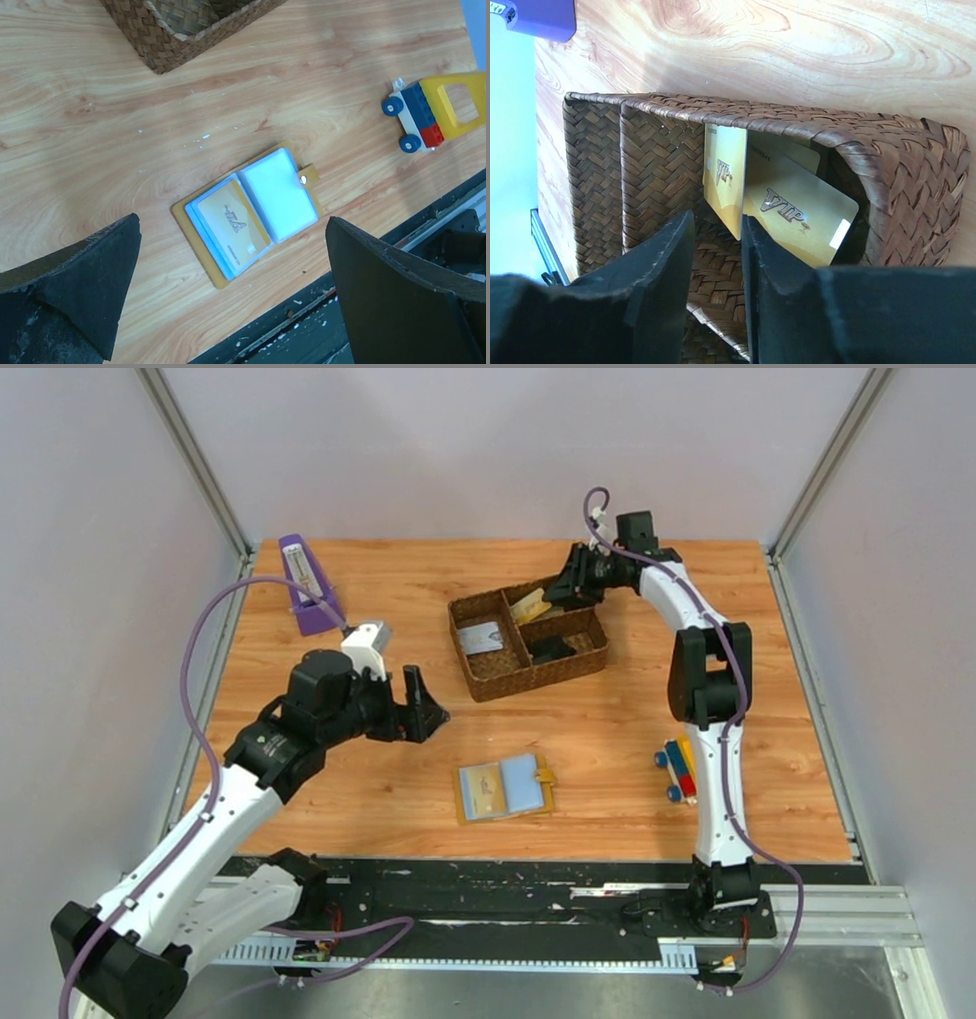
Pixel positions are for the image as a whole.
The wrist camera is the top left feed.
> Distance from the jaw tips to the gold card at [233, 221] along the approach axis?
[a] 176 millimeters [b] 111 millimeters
b
